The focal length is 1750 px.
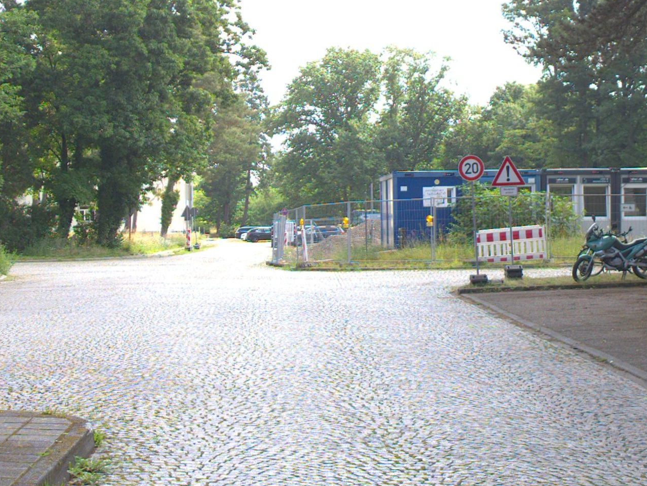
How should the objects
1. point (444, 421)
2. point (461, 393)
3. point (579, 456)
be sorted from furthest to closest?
point (461, 393)
point (444, 421)
point (579, 456)

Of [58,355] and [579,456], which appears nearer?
[579,456]

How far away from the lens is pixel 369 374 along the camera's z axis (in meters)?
18.1

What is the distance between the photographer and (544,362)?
20.5 meters

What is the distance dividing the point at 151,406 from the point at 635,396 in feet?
16.0

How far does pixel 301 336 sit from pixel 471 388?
6731 mm

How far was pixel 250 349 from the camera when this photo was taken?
69.4ft

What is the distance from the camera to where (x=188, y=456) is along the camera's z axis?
11.4 metres

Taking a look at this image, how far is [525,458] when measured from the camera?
12.1m

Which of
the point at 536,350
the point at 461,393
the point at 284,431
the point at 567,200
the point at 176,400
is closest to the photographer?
the point at 284,431

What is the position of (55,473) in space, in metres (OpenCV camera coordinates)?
(-1.47, 1.26, 9.57)

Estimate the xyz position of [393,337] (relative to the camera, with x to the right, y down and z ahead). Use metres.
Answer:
(0.94, 1.26, 23.50)

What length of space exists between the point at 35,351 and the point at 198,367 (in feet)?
9.15

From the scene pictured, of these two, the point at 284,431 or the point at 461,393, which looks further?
the point at 461,393

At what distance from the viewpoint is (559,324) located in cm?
2747

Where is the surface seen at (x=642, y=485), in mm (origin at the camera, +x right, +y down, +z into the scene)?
(2001, 1508, 11020)

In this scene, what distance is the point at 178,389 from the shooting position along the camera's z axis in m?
16.0

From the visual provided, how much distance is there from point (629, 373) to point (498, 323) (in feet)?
29.3

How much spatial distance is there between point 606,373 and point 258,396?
472 centimetres

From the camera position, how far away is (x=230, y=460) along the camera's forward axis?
11.4m

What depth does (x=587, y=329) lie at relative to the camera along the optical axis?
84.6 feet

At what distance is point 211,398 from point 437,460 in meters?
4.09
